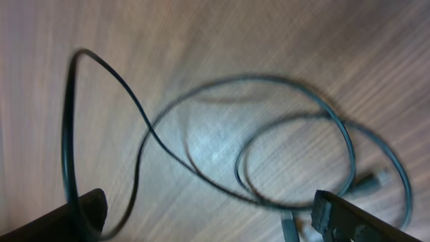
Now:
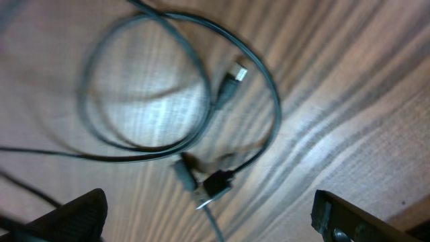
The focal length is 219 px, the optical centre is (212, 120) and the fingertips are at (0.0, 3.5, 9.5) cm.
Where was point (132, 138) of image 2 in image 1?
[259, 186]
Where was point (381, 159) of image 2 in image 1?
out of view
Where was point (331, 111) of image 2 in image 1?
out of view
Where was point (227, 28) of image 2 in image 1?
[389, 147]
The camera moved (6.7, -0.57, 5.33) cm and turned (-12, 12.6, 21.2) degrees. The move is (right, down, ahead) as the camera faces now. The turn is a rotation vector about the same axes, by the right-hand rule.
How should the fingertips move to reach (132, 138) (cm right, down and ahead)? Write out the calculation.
In image 1: (259, 186)
Lens distortion: small
Corrected for the turn = (259, 186) rotated by (12, -12.6, -21.2) degrees = (221, 127)
Disparity in x = 221 − 132 = 89 px
Pixels from centre = 221 − 212 = 9 px
Depth = (focal length × move right − pixels from centre × move ahead) / disparity = (219 × 6.7 − 9 × 5.33) / 89 = (1467.3 − 47.97) / 89 = 1419.33 / 89 = 15.9 cm
Right of the camera = (x − centre x) × depth / focal length = (132 − 212) × 15.9 / 219 = -5.8 cm
Down from the camera = (y − centre y) × depth / focal length = (138 − 120) × 15.9 / 219 = 1.3 cm
Offset = (right, down, depth) − fingertips = (-5.8, 1.3, 15.9) − (0.0, 3.5, 9.5) = (-5.8, -2.2, 6.4) cm
Is that point where the fingertips would close? no
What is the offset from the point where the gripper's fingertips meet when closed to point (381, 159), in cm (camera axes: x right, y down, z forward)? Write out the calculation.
In image 1: out of view, so can't triangulate
Estimated depth ≈ 12.7 cm
Right of the camera ≈ 10.0 cm
Down from the camera ≈ 2.3 cm
Offset = (right, down, depth) − fingertips = (10.0, 2.3, 12.7) − (0.0, 3.5, 9.5) = (10.0, -1.2, 3.2) cm
Is that point where the fingertips would close? no
